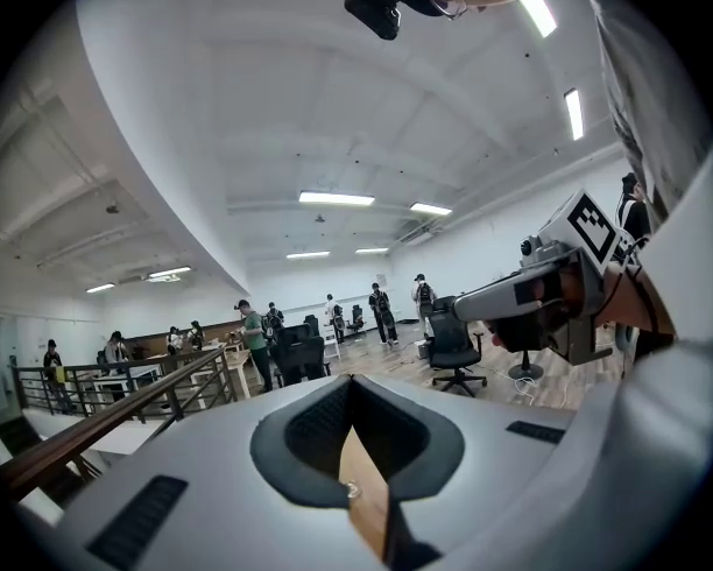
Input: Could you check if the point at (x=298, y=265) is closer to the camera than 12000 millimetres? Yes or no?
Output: Yes
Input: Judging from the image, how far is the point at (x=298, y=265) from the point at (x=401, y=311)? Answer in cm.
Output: About 405.3 centimetres
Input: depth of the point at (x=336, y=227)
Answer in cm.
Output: About 463.7 centimetres
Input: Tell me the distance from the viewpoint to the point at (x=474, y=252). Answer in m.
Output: About 4.184 metres
